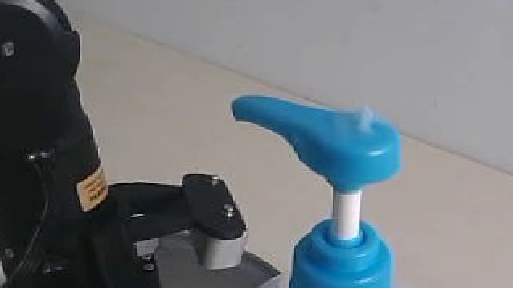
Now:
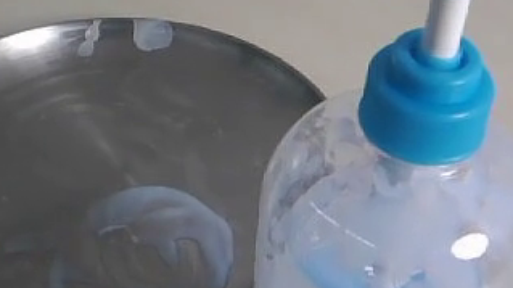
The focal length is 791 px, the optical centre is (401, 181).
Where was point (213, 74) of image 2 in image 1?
[192, 273]
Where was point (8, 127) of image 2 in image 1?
out of view
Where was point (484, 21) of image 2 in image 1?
[437, 208]
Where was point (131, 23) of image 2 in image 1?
hidden
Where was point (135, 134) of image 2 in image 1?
out of view
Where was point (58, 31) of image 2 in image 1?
hidden
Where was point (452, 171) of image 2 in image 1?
out of view
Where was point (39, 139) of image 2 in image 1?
out of view
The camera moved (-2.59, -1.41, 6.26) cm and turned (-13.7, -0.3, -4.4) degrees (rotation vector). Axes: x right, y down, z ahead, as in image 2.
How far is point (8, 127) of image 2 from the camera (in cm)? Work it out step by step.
Match in image 1: out of view, so can't triangulate
Depth ~ 46.3 cm
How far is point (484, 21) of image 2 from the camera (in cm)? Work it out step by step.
Match in image 1: (437, 208)
Lens distortion: small
Corrected for the turn = (437, 208) rotated by (13.7, 0.3, 4.4) degrees = (447, 20)
Disparity in x = 447 - 484 = -37 px
Pixels from centre = 447 - 401 = 46 px
Depth = (focal length * move right - pixels from centre * move ahead) / disparity = (791 * (-2.59) - 46 * 6.26) / (-37) = (-2048.69 - 287.96) / (-37) = -2336.65 / (-37) = 63.2 cm
